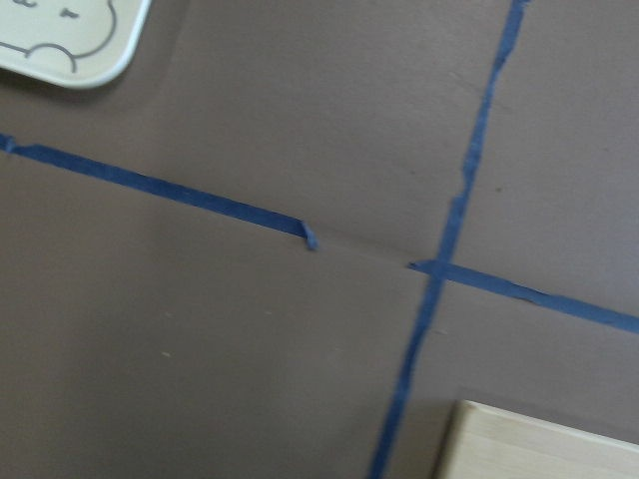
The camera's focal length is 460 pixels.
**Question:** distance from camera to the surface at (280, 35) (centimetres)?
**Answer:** That's 28.9 centimeters.

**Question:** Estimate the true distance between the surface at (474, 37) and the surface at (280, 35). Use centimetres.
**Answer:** Just about 12.4 centimeters.

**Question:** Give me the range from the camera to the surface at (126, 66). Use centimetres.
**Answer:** Somewhere near 28.2 centimeters.

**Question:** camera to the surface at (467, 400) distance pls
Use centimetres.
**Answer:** The depth is 28.3 centimeters.

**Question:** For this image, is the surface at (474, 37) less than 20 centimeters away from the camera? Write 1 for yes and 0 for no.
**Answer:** 0

